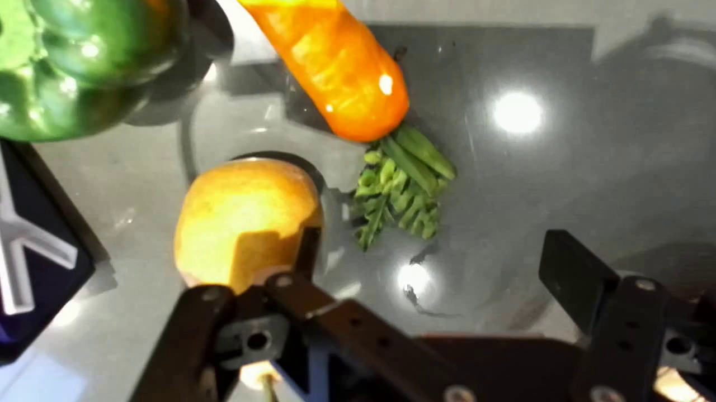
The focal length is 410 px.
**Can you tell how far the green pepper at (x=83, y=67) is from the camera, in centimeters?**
Approximately 11.7 centimeters.

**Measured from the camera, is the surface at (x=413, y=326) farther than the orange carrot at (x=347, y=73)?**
Yep

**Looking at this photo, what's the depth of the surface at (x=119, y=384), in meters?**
That's 0.261 meters.

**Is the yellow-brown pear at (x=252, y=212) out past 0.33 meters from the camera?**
Nope

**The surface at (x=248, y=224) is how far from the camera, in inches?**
It's 6.2 inches away.

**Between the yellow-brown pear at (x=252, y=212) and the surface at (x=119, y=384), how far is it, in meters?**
That's roughly 0.187 meters.

